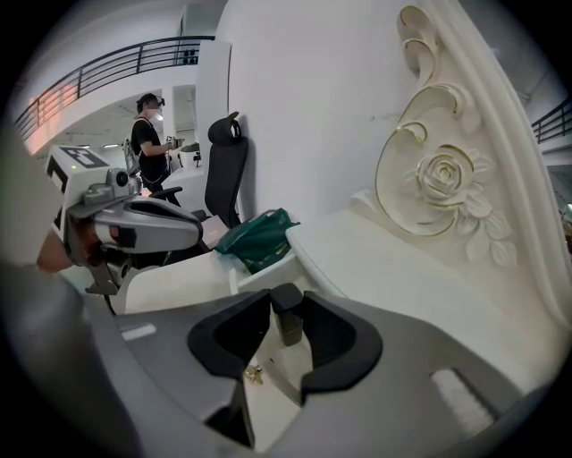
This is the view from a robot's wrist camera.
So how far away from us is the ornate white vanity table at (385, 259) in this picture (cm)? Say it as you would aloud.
Thirteen centimetres.
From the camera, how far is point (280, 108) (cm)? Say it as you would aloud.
Thirty-five centimetres.
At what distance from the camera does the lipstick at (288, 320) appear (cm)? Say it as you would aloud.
Nine centimetres.
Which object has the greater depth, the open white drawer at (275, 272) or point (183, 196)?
Point (183, 196).
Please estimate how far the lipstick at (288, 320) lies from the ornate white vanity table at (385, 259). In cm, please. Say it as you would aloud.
Twelve centimetres.
